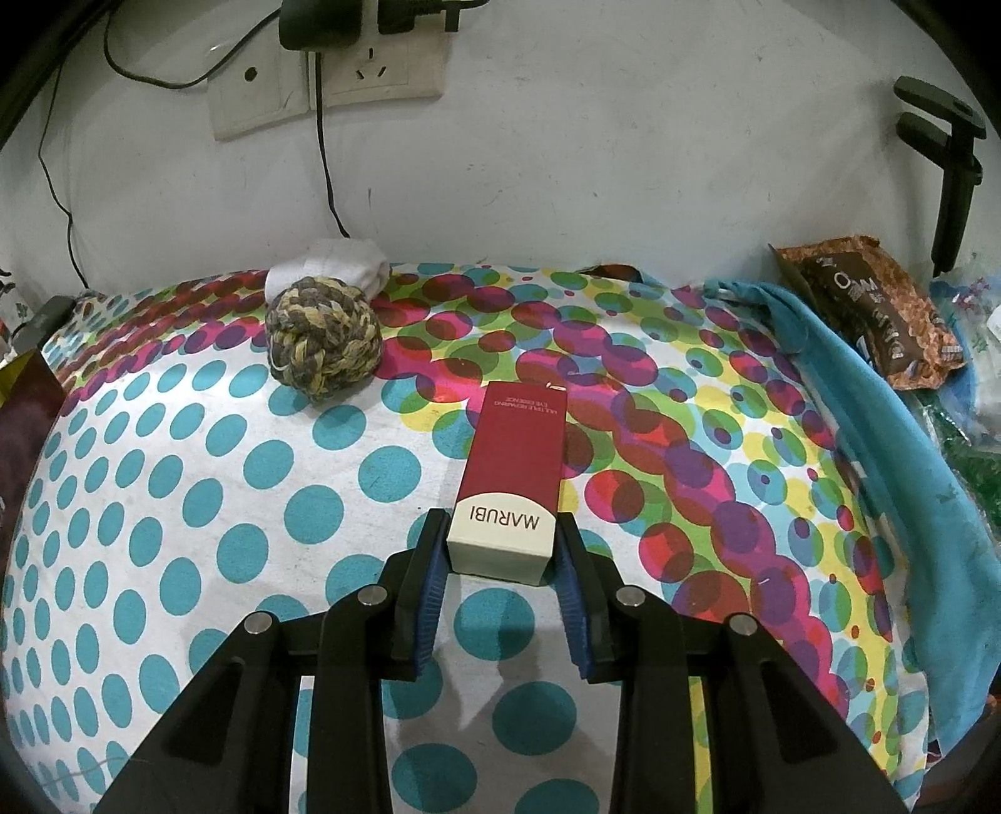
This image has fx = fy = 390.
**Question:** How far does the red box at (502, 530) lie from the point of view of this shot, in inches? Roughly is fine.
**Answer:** approximately 4 inches

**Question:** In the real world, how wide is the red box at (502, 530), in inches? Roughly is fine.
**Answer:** approximately 1 inch

